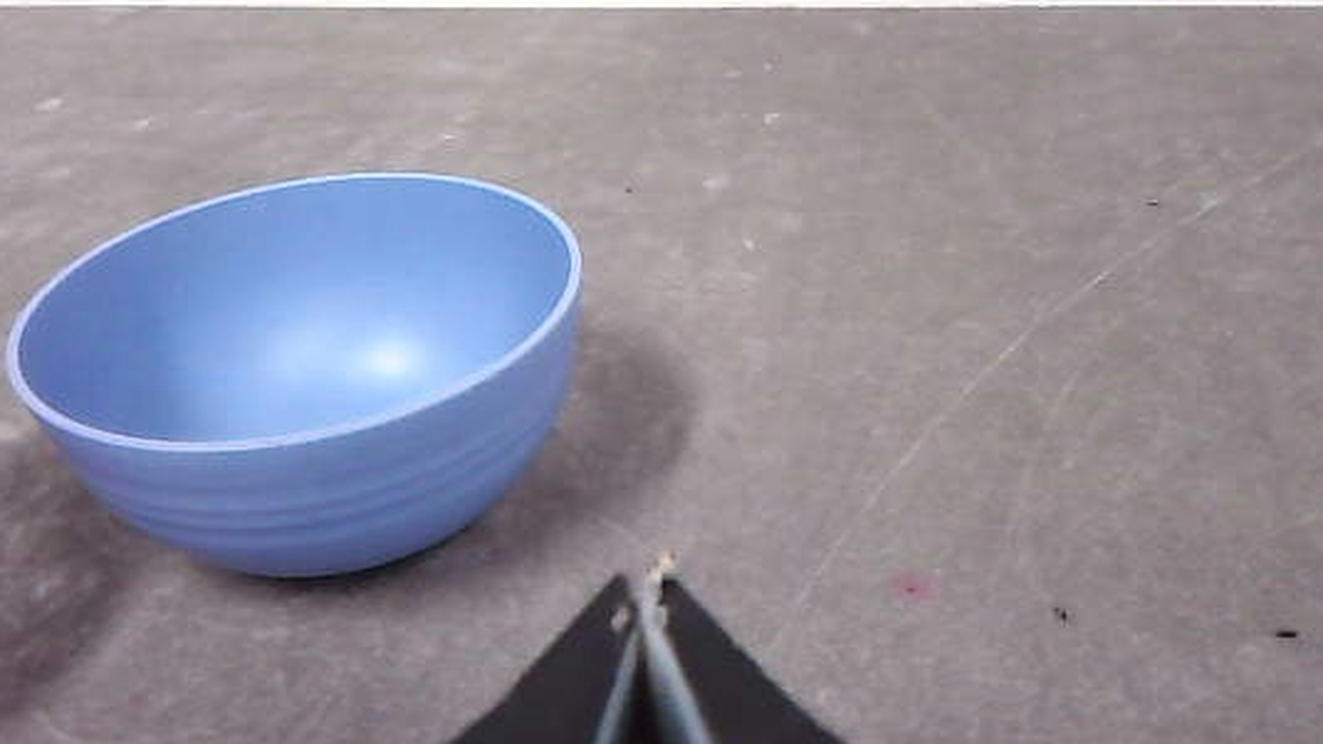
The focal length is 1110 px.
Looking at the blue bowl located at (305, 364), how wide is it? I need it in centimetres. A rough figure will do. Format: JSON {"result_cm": 13}
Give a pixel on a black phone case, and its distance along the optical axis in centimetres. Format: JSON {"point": null, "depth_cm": null}
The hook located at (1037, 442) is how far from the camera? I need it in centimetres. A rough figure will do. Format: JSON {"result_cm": null}
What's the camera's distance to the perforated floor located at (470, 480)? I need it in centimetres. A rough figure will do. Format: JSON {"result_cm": null}
